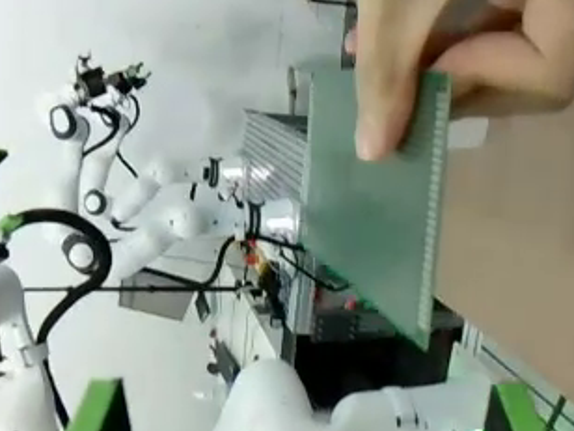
Estimate depth: the spot at pixel (273, 51). Reply in plain English.
Answer:
The z-distance from the camera to the spot at pixel (273, 51) is 11.0 ft.
Need depth of the spot at pixel (153, 327) from the camera. Reply in plain English.
Answer:
Seen from the camera, the spot at pixel (153, 327) lies at a depth of 11.0 ft.
For the spot at pixel (246, 288) and the spot at pixel (150, 150), whose distance to the camera is larger? Reply in plain English.
Answer:
Between the spot at pixel (150, 150) and the spot at pixel (246, 288), the one that lies farther from the camera is the spot at pixel (150, 150).
Which of the two, the spot at pixel (19, 68) or the spot at pixel (144, 396), is further from the camera? Reply in plain English.
Answer:
Given the spot at pixel (19, 68) and the spot at pixel (144, 396), the farther one from the lens is the spot at pixel (144, 396).
